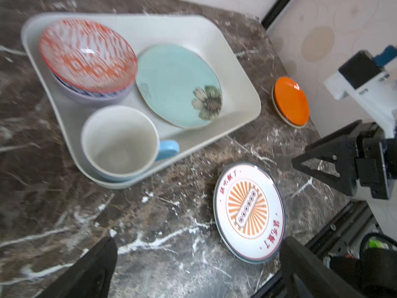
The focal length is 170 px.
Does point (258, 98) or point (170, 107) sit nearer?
point (170, 107)

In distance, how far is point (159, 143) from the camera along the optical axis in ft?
0.72

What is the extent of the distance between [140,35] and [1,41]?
224 millimetres

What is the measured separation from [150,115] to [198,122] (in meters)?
0.10

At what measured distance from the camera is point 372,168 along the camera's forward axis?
184mm

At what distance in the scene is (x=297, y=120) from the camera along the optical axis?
1.724ft

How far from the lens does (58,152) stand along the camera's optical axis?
0.26m

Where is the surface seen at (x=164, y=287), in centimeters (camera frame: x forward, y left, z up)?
(26.3, 5.2, -19.7)

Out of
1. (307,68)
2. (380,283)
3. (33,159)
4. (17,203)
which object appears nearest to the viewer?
(17,203)

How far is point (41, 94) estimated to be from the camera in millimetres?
276

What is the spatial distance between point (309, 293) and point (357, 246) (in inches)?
23.59

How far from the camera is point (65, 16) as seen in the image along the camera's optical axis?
25.5cm

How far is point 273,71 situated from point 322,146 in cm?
47.0

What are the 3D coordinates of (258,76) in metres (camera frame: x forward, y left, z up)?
(0.557, -0.193, 0.219)

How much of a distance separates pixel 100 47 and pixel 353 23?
0.71m

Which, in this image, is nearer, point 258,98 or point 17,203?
point 17,203

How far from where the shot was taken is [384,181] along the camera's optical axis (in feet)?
0.59

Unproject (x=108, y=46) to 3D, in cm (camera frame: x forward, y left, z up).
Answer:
(29.6, 15.4, 16.5)

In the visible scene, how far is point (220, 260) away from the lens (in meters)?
0.31

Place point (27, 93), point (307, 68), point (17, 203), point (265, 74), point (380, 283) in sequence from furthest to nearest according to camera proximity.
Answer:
point (307, 68) → point (265, 74) → point (380, 283) → point (27, 93) → point (17, 203)

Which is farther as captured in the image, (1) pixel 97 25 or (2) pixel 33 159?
(1) pixel 97 25

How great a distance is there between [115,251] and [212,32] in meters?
0.47

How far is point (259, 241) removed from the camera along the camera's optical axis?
1.134 feet
